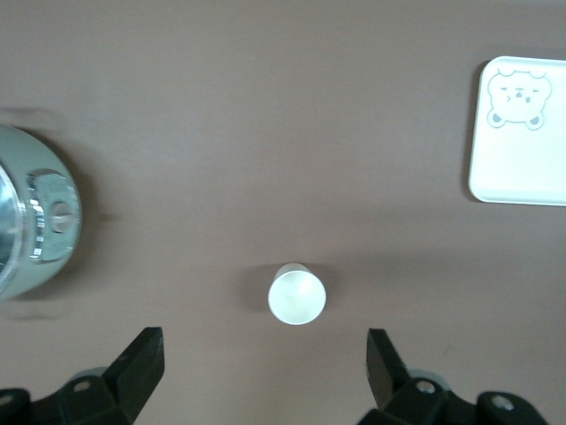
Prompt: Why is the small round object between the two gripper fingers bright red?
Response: The small round object is not red; it is white.

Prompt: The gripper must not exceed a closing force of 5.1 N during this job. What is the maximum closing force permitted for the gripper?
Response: 5.1 N

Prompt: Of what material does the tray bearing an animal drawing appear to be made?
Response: Apparently plastic

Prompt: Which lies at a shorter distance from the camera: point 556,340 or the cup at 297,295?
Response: cup at 297,295

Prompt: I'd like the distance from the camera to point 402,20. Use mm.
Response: 517

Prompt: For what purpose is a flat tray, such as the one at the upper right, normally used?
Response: Holding or carrying items

